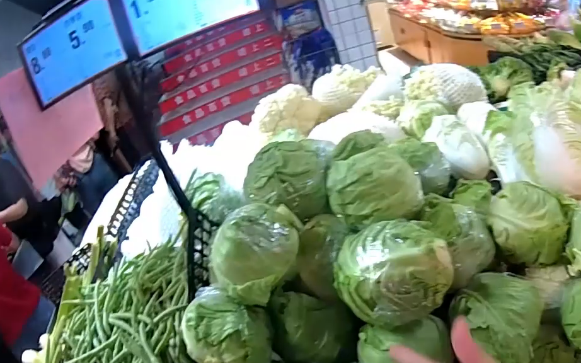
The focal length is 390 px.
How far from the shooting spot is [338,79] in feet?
3.353

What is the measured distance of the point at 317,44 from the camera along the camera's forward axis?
2.499 metres

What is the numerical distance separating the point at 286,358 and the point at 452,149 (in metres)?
0.491

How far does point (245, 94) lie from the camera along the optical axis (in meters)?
3.271

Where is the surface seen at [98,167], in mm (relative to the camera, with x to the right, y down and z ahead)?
(-1234, -117, 2238)

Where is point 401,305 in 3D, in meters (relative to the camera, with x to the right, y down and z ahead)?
(0.118, 0.136, 0.396)

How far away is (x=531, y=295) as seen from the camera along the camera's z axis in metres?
0.389

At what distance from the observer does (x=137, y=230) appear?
97.1 centimetres

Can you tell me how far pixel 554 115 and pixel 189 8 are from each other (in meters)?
0.614

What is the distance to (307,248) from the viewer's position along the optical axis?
1.772 ft

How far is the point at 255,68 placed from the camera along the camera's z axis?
3.313m

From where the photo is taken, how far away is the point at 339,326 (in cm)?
48.4

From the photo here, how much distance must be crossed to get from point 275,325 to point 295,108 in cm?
61.3

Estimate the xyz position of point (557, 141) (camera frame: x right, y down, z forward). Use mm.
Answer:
(399, -72, 488)

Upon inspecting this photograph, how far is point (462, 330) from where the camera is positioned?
26.5cm
